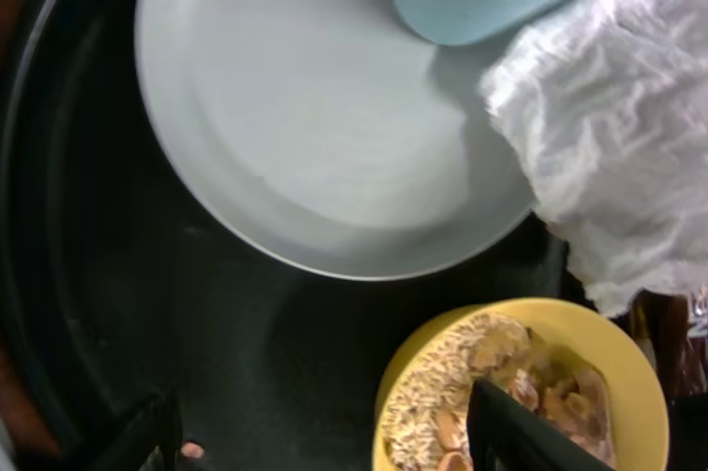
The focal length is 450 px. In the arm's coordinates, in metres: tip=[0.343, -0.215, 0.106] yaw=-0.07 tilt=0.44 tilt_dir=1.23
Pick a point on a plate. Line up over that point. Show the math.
Plate: at (311, 139)
Spot straight below the gripper: (295, 313)
Offset right in the picture ≈ 0.007 m
Offset up in the picture ≈ 0.078 m
Picture right, in the arm's axes = (cos(yaw), sin(yaw)) = (cos(-0.07), sin(-0.07)) = (0.998, -0.070)
Picture up, in the arm's axes = (-sin(yaw), cos(yaw)) = (0.070, 0.998)
Move = offset right × picture right + offset up × picture up = 0.007 × (0.998, -0.070) + 0.078 × (0.070, 0.998) = (0.012, 0.077) m
Goal = tip + move = (0.343, -0.215) + (0.012, 0.077) = (0.355, -0.138) m
Distance to move = √(0.012² + 0.077²) = 0.078 m
Already lined up (within 0.02 m)? 0.078 ≥ 0.02, so no
